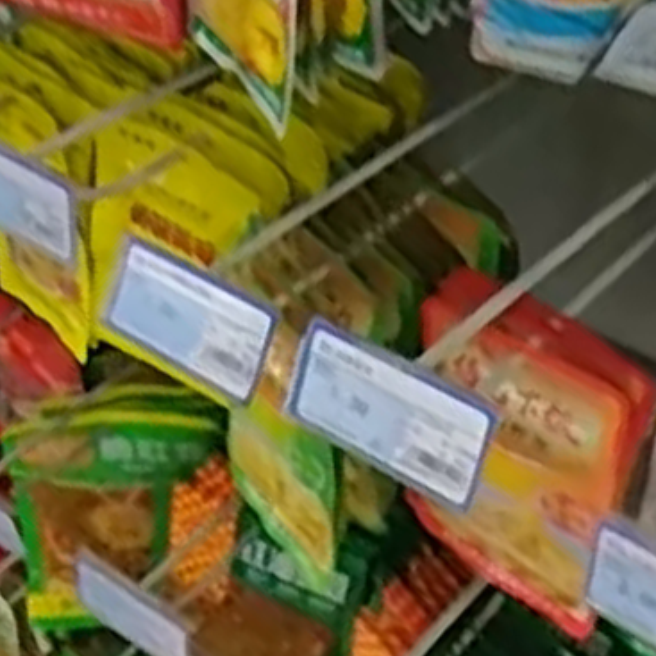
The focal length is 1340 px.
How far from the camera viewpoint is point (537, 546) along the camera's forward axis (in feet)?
2.06

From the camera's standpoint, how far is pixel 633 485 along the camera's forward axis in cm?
59.3

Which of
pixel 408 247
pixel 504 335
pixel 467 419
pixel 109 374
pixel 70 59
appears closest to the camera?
pixel 467 419

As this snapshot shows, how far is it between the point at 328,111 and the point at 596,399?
0.24m

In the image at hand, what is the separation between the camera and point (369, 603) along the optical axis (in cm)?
82.1

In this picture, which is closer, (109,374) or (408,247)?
(408,247)

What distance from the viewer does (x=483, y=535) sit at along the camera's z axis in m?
0.66

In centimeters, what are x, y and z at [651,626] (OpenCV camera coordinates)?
(10.9, 10.0, 46.9)

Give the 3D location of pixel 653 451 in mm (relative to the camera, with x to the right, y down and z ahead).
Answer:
(137, 51, 581)

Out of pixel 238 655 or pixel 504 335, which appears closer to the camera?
pixel 504 335

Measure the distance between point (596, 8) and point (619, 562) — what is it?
218 millimetres

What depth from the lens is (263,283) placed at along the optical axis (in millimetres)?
669

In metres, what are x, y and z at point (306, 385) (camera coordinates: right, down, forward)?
(-0.008, 0.022, 0.512)

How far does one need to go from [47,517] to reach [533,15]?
584 millimetres

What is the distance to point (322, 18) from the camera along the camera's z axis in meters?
0.52

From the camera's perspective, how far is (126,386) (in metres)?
0.92

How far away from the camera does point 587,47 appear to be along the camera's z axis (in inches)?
21.63

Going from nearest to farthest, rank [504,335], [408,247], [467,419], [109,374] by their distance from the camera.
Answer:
[467,419]
[504,335]
[408,247]
[109,374]

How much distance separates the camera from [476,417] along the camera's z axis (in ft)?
1.54

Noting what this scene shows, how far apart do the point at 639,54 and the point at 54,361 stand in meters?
0.60

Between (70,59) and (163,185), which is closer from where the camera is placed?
(163,185)

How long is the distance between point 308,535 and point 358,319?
0.11 metres
